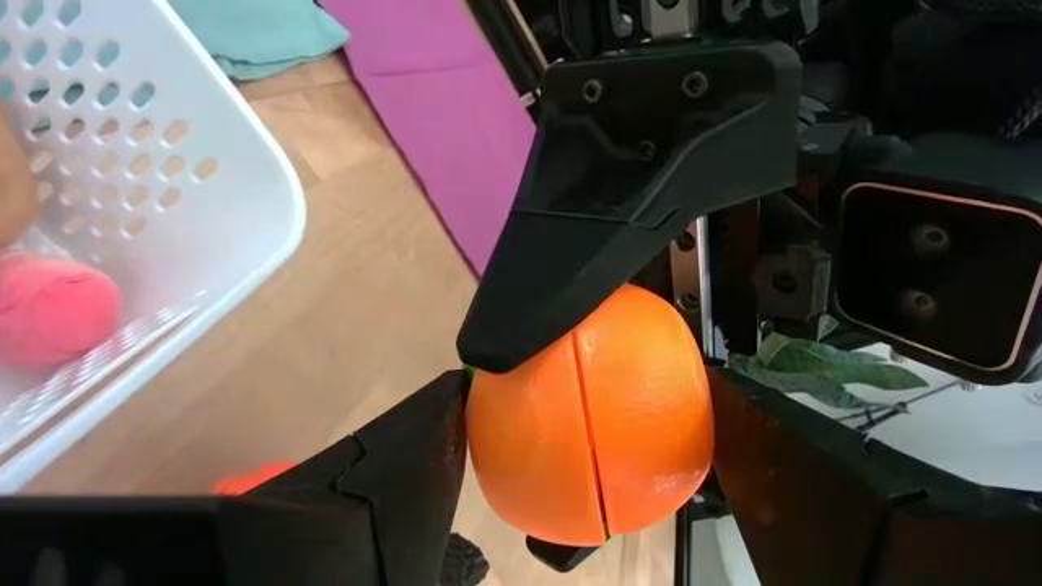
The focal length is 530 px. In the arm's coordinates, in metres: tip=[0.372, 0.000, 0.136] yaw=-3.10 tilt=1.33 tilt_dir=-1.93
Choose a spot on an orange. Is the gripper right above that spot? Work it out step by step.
Orange: at (590, 417)
Going straight down, the gripper lands at: (180, 526)
Offset right in the image ~ -0.011 m (measured in the arm's xy plane; from this camera angle, the point appears right of the landing spot)
Offset up in the image ~ -0.015 m (measured in the arm's xy plane; from this camera angle, the point appears above the landing spot)
Image right, in the arm's axes = (cos(yaw), sin(yaw)) = (cos(-3.10), sin(-3.10)) = (-0.999, -0.042)
Image up, in the arm's axes = (-sin(yaw), cos(yaw)) = (0.042, -0.999)
Move = offset right * image right + offset up * image up = -0.011 * (-0.999, -0.042) + (-0.015) * (0.042, -0.999) = (0.010, 0.015) m
Target = tip + move = (0.372, 0.000) + (0.010, 0.015) = (0.382, 0.015) m
Distance to move = sqrt(0.010**2 + 0.015**2) = 0.018 m
Lined up (within 0.02 m)? 0.018 < 0.02, so yes
